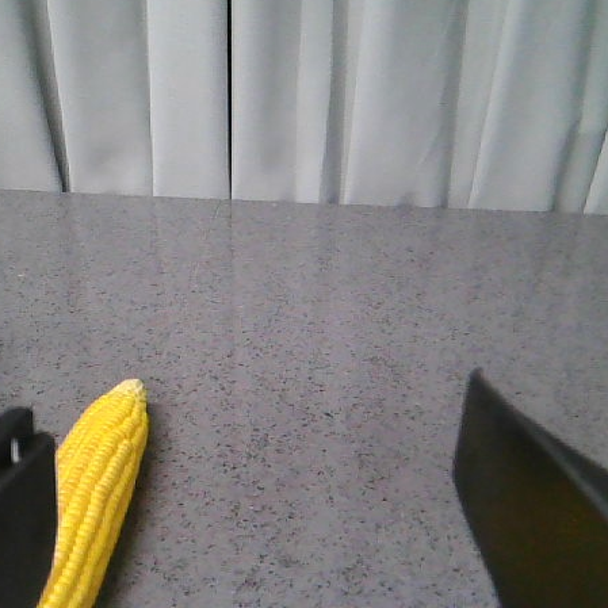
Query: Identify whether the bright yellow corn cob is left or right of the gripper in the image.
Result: left
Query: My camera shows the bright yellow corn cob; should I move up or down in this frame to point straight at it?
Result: down
